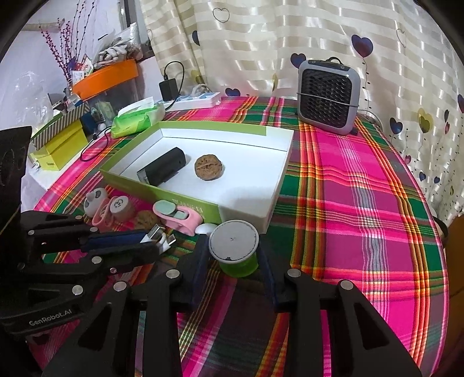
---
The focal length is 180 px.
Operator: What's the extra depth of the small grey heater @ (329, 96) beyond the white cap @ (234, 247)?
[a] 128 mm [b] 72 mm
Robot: a
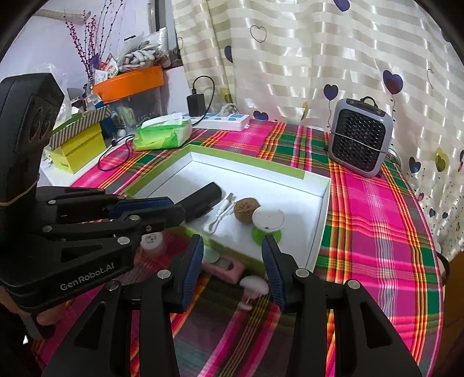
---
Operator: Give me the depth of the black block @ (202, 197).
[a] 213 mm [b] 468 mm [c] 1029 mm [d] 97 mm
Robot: a
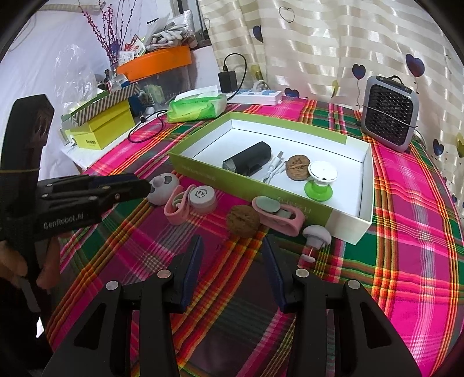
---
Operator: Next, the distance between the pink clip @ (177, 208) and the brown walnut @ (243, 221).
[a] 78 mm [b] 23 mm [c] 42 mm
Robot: a
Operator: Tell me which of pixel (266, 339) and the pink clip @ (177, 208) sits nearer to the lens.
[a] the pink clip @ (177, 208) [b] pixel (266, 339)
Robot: b
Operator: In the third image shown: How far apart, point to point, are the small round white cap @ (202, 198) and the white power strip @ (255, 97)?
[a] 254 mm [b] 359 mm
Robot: b
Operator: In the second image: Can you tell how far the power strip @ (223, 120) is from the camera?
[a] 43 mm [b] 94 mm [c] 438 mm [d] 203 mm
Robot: c
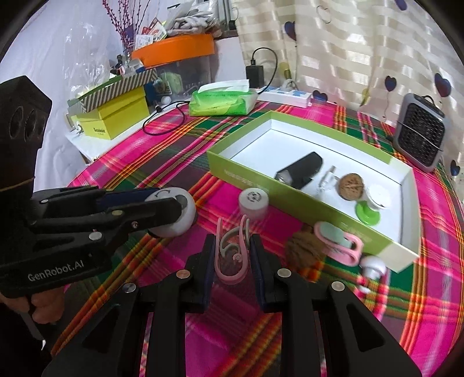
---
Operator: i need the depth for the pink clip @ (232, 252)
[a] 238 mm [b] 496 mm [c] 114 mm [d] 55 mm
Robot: c
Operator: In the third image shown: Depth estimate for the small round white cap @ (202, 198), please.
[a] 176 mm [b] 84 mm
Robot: a
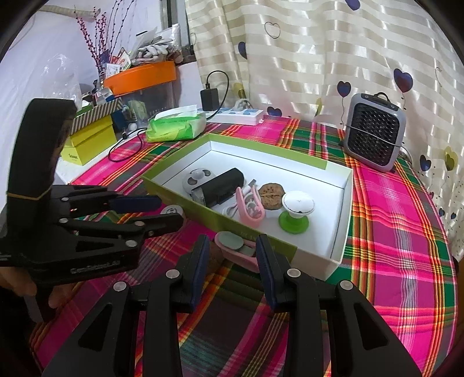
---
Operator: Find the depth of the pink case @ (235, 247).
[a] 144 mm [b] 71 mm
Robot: a
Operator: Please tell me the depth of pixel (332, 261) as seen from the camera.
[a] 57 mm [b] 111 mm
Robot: b
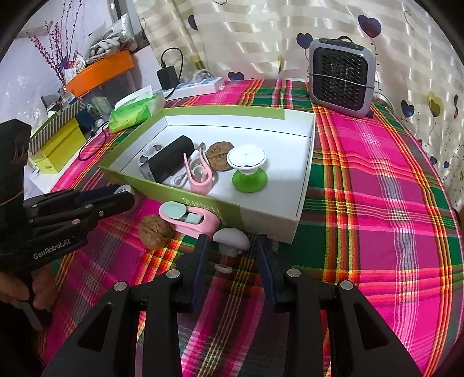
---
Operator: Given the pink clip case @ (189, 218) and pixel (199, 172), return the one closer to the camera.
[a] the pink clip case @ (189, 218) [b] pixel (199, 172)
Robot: a
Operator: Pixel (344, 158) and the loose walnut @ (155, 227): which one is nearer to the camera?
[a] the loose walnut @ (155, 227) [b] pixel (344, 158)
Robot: a
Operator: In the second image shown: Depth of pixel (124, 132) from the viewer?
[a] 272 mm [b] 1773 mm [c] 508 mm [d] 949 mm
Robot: c
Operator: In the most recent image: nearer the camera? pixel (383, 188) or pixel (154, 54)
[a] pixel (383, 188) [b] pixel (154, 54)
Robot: a
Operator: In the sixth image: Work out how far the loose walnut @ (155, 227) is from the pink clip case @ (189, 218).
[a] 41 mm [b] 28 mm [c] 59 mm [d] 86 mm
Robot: b
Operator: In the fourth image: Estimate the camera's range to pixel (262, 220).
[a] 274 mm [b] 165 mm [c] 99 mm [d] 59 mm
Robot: b
